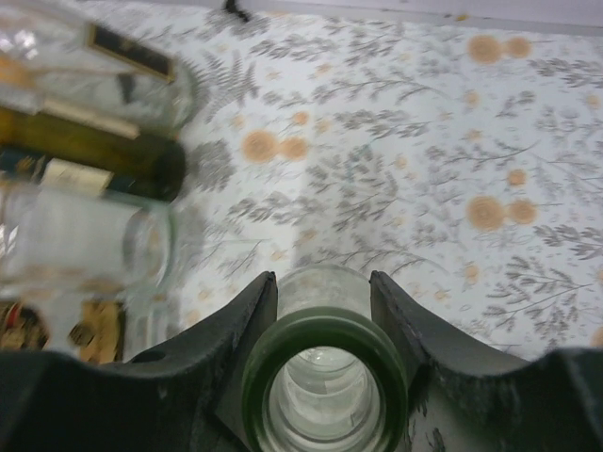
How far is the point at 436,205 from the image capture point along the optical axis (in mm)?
439

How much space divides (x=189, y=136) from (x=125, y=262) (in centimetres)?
18.0

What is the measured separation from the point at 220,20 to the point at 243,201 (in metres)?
0.24

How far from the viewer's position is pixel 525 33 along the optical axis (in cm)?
47.7

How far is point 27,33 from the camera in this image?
0.35 metres

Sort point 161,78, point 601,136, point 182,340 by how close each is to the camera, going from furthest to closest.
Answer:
point 601,136
point 161,78
point 182,340

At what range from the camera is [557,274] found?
411mm

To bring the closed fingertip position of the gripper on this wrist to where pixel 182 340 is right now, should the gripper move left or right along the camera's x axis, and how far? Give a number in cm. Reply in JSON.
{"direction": "left", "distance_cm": 3.4}

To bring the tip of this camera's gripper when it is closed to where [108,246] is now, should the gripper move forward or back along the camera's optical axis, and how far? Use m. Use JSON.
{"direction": "forward", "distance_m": 0.209}

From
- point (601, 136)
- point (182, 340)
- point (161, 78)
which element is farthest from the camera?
point (601, 136)

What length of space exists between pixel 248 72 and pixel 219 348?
0.47 m

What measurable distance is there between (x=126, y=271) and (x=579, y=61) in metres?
0.55

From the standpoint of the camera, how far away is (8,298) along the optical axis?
32.3cm

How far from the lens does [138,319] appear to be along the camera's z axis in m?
0.39

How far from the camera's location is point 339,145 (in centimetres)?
46.5

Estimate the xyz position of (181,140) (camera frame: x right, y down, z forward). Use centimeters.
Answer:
(-13.9, -10.0, 48.5)

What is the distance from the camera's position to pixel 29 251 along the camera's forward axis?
323mm

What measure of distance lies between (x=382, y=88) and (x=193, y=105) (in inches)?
8.88

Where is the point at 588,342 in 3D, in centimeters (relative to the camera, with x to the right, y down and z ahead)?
(29.3, 11.9, 39.3)

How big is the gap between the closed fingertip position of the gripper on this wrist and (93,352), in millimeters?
288

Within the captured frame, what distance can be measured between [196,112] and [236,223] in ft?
0.48

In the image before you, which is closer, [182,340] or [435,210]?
[182,340]

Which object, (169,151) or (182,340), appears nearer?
(182,340)

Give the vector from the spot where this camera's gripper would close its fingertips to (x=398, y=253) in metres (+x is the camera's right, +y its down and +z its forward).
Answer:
(0.096, 0.010, 0.283)

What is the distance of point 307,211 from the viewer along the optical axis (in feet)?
1.48

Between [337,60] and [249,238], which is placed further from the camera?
[337,60]

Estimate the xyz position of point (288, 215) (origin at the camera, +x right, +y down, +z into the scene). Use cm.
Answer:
(-1.3, -1.2, 45.3)
